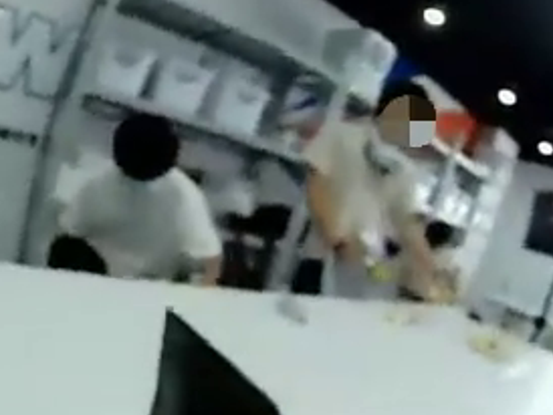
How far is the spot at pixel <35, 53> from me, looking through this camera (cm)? 214.3 cm
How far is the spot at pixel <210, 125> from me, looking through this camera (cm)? 220.9 cm
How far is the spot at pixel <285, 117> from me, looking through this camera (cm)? 322.8 cm
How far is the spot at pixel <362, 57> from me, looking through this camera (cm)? 275.9 cm
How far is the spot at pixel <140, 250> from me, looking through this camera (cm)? 151.4 cm
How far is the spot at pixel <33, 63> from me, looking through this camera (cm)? 215.4 cm
